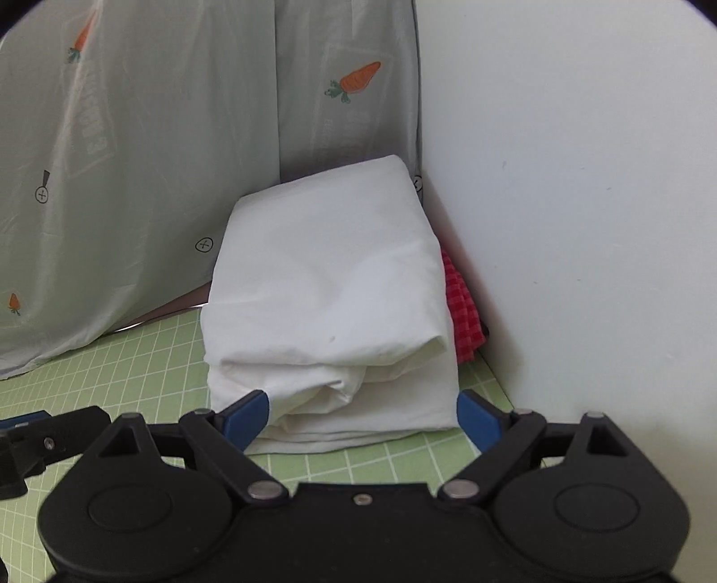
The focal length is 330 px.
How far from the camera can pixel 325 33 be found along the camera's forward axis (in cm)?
26.1

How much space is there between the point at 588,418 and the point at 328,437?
0.25 metres

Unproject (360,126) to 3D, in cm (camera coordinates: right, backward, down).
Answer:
(-0.7, -35.6, -22.0)

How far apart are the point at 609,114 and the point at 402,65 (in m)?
0.27

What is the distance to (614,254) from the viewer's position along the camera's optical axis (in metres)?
0.14

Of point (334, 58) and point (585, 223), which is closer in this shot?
point (585, 223)

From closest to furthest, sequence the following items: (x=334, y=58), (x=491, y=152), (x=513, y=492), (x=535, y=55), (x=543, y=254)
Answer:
(x=513, y=492)
(x=535, y=55)
(x=543, y=254)
(x=491, y=152)
(x=334, y=58)

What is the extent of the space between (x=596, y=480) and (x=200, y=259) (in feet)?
1.59

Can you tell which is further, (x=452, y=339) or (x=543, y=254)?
(x=452, y=339)

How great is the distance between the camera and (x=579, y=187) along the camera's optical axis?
147 millimetres

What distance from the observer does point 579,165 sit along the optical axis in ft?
0.46

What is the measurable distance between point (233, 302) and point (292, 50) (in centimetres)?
27.4

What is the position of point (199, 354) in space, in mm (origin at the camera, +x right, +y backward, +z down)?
(-224, -409, 58)

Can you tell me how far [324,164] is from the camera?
1.252 feet

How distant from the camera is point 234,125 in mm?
308

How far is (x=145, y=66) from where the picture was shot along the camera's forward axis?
22.3cm

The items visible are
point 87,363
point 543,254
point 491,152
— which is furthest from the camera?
point 87,363

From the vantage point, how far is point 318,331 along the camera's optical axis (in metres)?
0.26

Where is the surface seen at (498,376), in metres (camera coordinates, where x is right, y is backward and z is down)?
(0.133, -0.312, 0.064)

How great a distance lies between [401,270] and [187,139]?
10.97 inches

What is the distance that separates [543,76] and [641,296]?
132mm

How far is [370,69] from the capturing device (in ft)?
1.00
